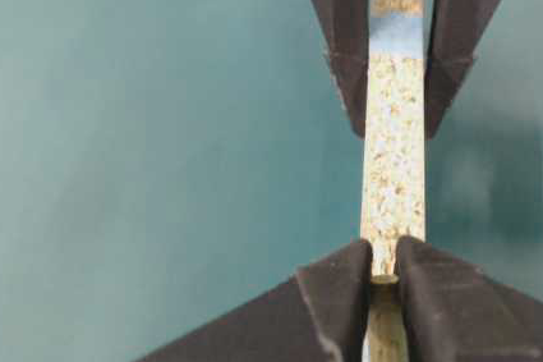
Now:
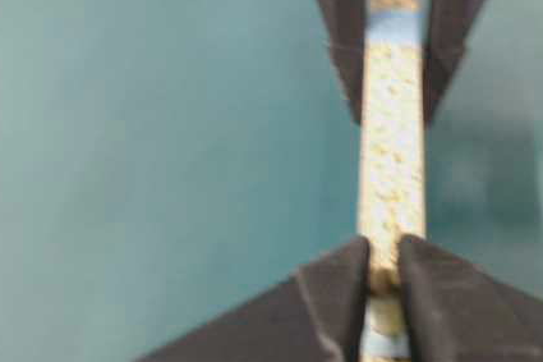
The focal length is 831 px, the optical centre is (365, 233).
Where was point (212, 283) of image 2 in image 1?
out of view
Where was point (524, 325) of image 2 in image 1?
on the gripper
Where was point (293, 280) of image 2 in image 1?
on the gripper
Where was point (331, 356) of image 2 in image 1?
on the gripper
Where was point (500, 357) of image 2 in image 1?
on the gripper
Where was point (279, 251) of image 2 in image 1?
out of view
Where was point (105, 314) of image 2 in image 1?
out of view
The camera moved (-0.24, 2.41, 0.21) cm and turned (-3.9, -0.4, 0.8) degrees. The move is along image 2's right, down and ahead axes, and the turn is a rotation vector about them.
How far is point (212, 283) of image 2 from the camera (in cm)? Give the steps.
Same point in image 1: out of view, so can't triangulate
Depth by eye ≈ 22.0 cm
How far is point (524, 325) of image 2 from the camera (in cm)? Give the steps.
Same point in image 1: it moves with the camera, so can't triangulate
Depth by eye ≈ 10.3 cm
